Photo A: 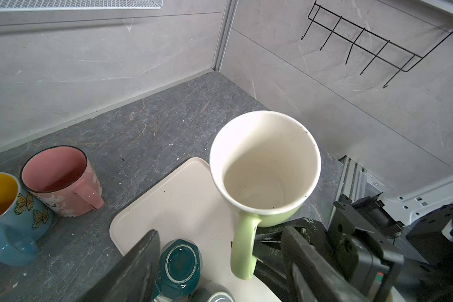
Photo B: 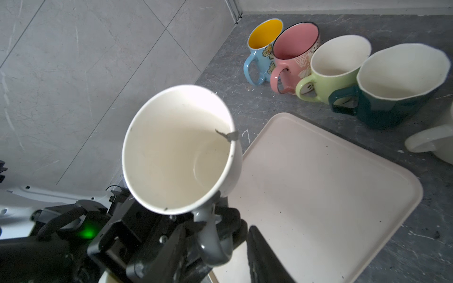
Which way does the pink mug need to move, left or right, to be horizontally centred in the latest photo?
left
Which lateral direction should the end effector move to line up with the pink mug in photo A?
left
